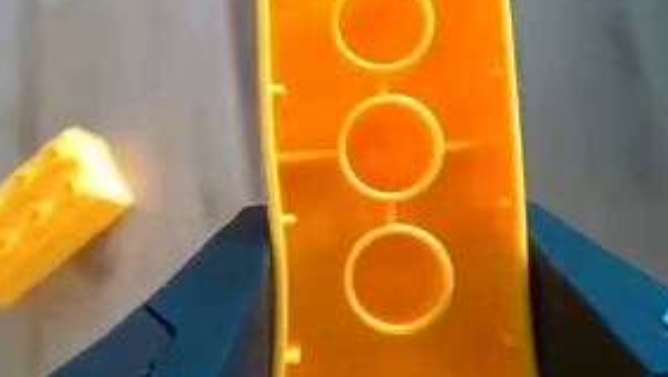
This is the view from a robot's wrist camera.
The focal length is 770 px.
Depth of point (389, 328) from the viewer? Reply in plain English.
The depth of point (389, 328) is 9.2 cm.
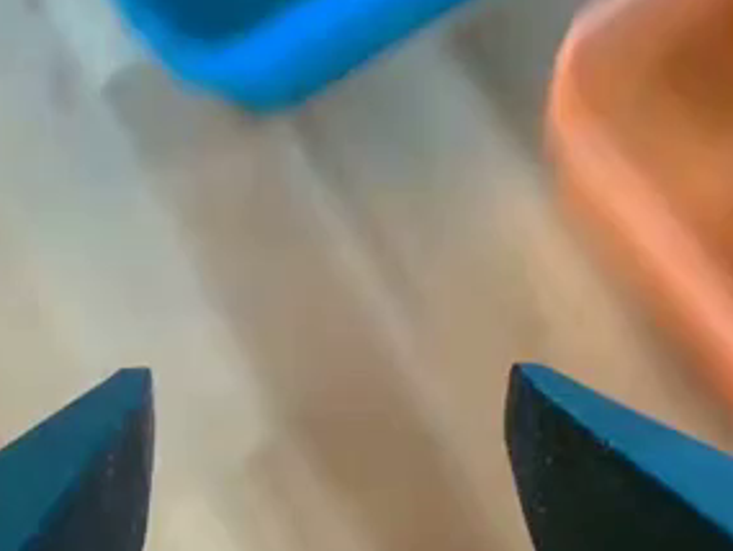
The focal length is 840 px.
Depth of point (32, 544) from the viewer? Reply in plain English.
The depth of point (32, 544) is 6.2 cm.
